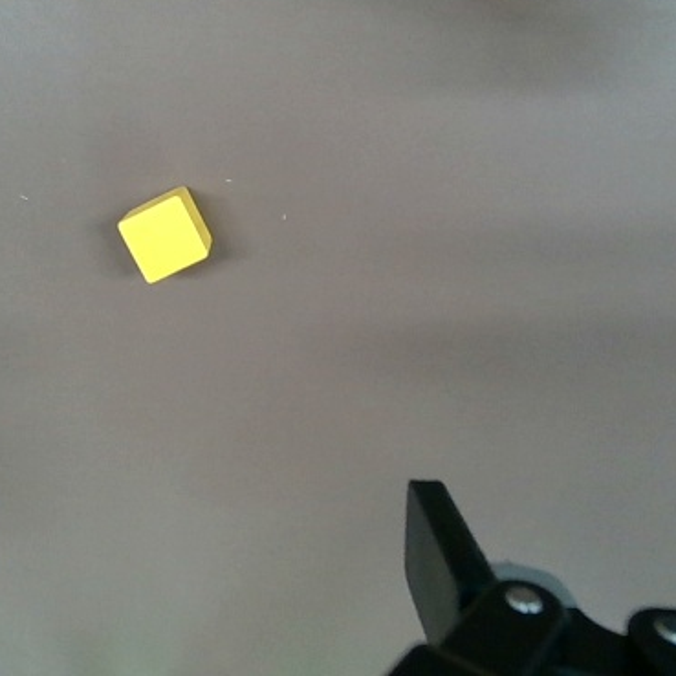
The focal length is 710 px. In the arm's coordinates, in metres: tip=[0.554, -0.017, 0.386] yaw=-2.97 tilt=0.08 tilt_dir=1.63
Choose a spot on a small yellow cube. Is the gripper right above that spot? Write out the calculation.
Small yellow cube: at (165, 237)
Where the gripper would land: (236, 219)
Error right in the image ≈ -0.049 m
Error up in the image ≈ -0.004 m
Image right, in the arm's axes = (cos(yaw), sin(yaw)) = (cos(-2.97), sin(-2.97)) = (-0.985, -0.171)
Image up, in the arm's axes = (-sin(yaw), cos(yaw)) = (0.171, -0.985)
Move = error right × image right + error up × image up = -0.049 × (-0.985, -0.171) + (-0.004) × (0.171, -0.985) = (0.048, 0.012) m
Target = tip + move = (0.554, -0.017) + (0.048, 0.012) = (0.602, -0.005) m
Length of the move = √(0.048² + 0.012²) = 0.049 m
Lined up (within 0.02 m)? 0.049 ≥ 0.02, so no
